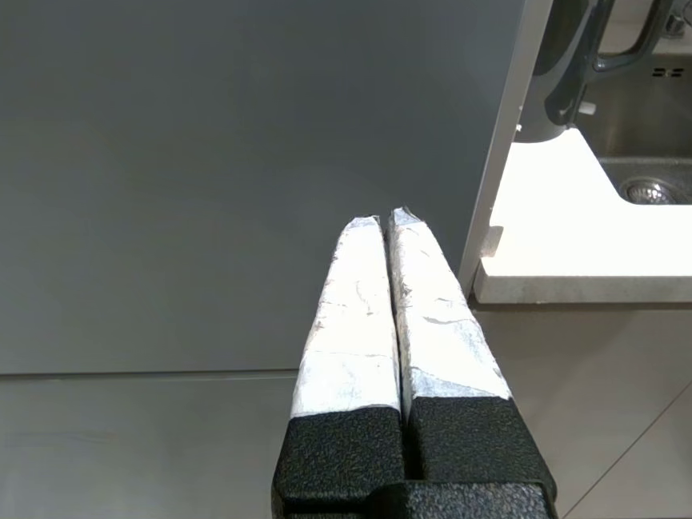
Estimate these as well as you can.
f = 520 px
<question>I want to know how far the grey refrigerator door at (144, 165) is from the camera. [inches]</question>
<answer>12 in</answer>
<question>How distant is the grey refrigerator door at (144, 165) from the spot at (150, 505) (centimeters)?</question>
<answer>59 cm</answer>
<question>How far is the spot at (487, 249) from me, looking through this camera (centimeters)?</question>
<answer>49 cm</answer>
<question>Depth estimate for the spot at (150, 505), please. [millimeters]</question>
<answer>712 mm</answer>
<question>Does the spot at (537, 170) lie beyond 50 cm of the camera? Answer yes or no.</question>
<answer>Yes</answer>
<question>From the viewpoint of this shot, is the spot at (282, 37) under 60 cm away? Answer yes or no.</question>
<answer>Yes</answer>
